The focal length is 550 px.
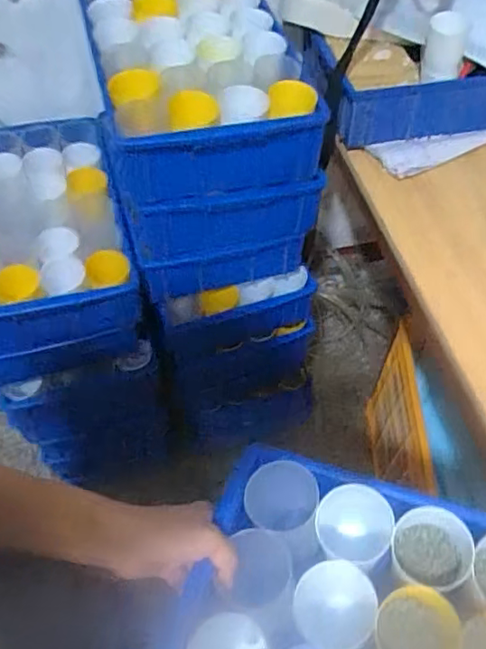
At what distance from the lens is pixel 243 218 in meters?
0.799

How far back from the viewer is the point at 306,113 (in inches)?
27.14

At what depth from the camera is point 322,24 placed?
911mm

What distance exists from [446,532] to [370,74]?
713 millimetres

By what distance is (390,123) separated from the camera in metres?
0.901

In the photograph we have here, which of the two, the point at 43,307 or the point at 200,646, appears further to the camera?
the point at 43,307

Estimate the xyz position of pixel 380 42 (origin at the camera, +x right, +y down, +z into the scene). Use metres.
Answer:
(0.223, -0.453, 0.899)

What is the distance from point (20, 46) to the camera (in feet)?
2.976

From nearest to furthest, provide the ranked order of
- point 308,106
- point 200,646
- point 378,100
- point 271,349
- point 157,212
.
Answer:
point 200,646 → point 308,106 → point 157,212 → point 378,100 → point 271,349

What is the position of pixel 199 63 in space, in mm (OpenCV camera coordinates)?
(-53, -320, 703)

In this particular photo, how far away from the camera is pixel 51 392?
96.4 cm

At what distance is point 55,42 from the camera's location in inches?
35.53

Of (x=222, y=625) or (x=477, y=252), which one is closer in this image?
(x=222, y=625)

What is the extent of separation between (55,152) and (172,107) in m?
0.320

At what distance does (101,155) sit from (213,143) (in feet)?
1.031

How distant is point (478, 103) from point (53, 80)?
688 millimetres

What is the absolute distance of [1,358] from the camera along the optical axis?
865 millimetres

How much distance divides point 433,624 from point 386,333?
45.93 inches

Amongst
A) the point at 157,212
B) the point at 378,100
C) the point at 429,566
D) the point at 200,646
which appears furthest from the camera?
the point at 378,100

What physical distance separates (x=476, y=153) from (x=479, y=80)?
113 millimetres

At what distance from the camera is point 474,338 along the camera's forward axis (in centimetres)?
79.5

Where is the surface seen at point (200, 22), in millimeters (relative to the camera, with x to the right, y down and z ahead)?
(-57, -415, 788)

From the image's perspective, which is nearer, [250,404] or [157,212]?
[157,212]
